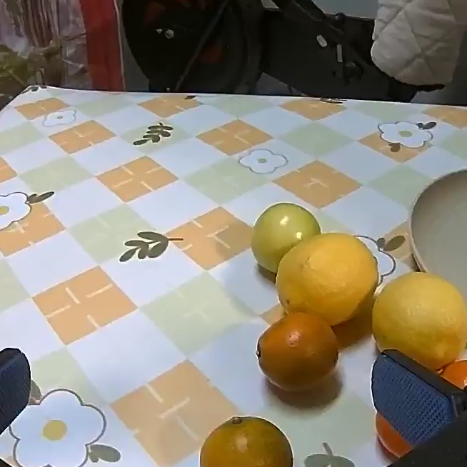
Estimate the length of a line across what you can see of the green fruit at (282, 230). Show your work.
Physical size ≈ 4.6 cm
Opposite edges: (254, 258), (305, 209)
Size in pixels = √((305 - 254)² + (258 - 209)²) = 71 px
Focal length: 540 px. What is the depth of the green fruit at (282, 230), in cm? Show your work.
Depth = focal length × physical size / size in pixels = 540 × 4.6 / 71 = 35.0 cm
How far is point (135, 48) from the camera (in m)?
1.497
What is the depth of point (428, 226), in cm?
36.8
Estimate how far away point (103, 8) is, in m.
1.108
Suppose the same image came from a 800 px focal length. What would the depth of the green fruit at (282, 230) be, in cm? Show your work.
Depth = focal length × physical size / size in pixels = 800 × 4.6 / 71 = 51.8 cm
